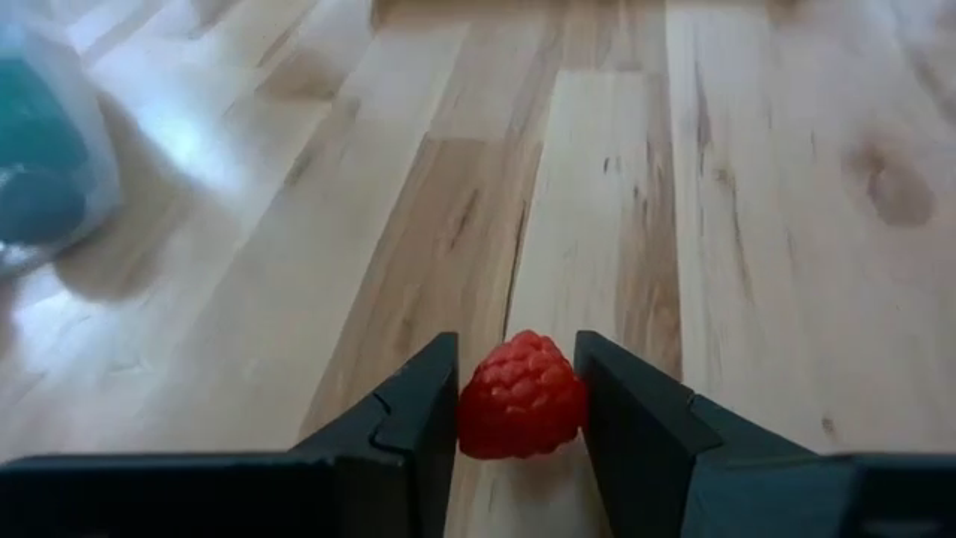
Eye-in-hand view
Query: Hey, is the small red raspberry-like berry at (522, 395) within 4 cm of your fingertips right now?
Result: Yes
